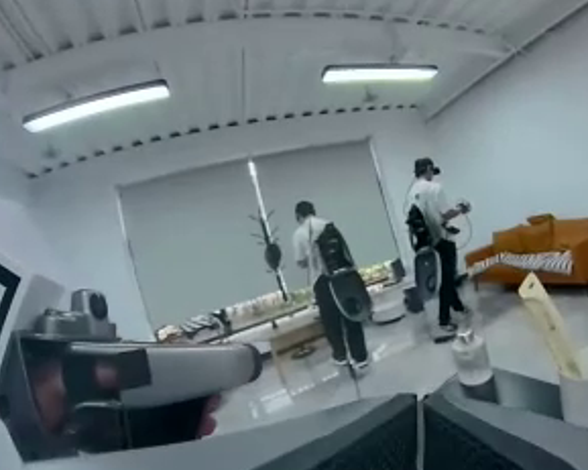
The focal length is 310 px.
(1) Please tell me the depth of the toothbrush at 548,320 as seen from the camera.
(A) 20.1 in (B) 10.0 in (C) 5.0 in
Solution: (B)
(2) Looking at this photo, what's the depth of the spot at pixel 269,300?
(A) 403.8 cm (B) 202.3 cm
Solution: (A)
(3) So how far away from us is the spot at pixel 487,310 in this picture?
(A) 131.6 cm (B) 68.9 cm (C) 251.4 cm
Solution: (C)
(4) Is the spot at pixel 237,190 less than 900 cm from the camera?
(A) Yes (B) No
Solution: (A)
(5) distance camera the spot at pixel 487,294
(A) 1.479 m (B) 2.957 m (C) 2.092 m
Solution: (B)
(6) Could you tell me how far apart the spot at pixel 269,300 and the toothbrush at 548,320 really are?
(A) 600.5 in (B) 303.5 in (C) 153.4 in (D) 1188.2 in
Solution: (C)
